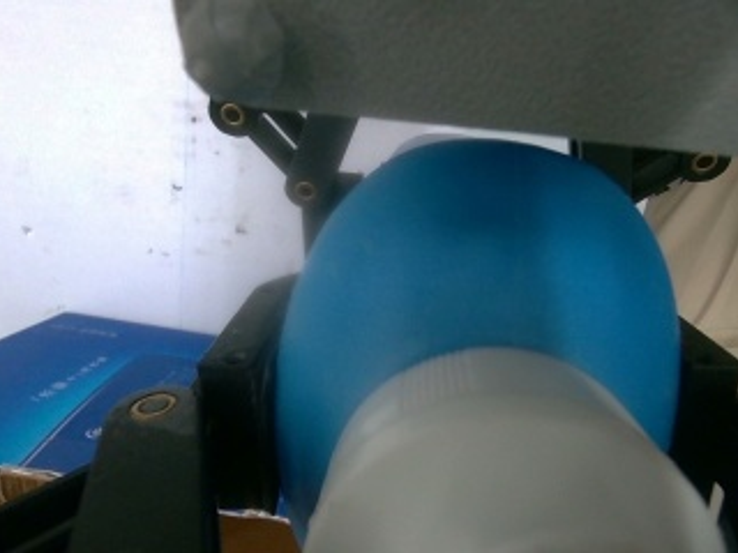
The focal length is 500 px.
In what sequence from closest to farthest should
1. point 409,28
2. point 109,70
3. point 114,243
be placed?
1. point 409,28
2. point 109,70
3. point 114,243

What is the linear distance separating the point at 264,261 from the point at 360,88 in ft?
0.963

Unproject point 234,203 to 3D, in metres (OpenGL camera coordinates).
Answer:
(-0.090, 0.049, -0.340)

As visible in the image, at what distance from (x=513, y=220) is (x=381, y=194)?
0.065ft

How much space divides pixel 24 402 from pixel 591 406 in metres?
0.283

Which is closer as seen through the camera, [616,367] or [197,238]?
[616,367]

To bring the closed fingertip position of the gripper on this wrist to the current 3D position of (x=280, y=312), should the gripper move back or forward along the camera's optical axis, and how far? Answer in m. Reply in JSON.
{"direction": "back", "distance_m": 0.019}

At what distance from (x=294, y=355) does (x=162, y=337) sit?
30.8cm

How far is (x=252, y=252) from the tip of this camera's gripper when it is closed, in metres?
0.255

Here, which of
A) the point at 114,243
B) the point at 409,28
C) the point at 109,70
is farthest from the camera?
the point at 114,243

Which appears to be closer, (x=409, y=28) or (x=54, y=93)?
(x=409, y=28)

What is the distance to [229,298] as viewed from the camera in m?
0.356

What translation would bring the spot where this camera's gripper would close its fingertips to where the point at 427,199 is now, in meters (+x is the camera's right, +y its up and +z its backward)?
(-0.007, 0.018, 0.039)

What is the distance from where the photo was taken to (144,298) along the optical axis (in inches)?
14.33

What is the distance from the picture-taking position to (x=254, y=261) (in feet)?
1.141

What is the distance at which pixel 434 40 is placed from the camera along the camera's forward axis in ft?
0.186

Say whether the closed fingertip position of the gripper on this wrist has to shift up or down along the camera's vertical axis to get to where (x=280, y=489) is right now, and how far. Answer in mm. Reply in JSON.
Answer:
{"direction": "down", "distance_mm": 28}

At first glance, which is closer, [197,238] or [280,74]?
[280,74]

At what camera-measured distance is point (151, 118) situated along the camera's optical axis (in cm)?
33.3

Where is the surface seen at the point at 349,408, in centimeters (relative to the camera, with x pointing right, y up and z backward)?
(-0.3, -1.9, -7.0)

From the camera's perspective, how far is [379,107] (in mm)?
65

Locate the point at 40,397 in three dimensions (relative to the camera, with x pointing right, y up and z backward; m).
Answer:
(-0.167, -0.062, -0.260)

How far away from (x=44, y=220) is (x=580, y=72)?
394mm

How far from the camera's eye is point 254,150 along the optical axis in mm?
330

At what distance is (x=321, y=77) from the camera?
62 millimetres

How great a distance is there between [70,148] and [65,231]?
5.8 cm

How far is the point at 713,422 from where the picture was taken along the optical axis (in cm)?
7.5
